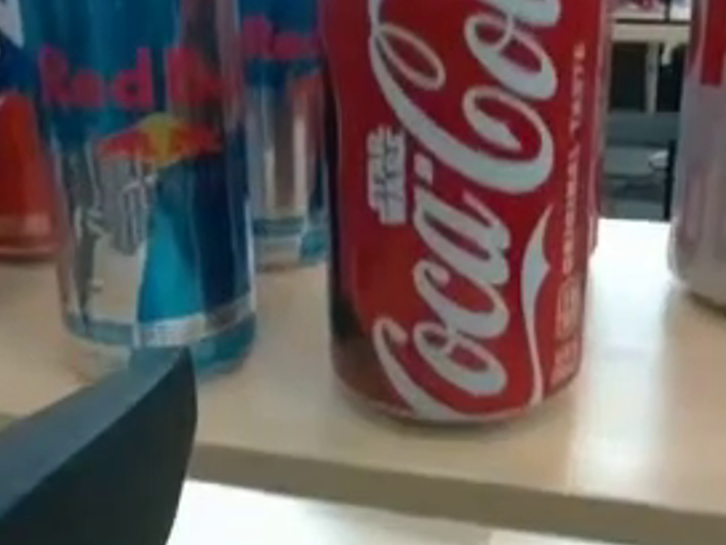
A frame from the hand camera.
camera-nearest of the spot at 105,386 and the spot at 583,474:
spot at 105,386
range to the spot at 524,444 (centimeters):
21
the spot at 65,153 distance from lens (centimeters):
22
distance from camera to the spot at 460,263 (centimeters):
19
viewer distance to the spot at 62,356 (centimeters):
26
Euclidean distance the spot at 65,153 to the spot at 460,263 (centimeters):
10
sensor-to-spot at 121,378 distance (centimeters):
10
the spot at 121,378 to the spot at 62,356 dist (centimeters):
17
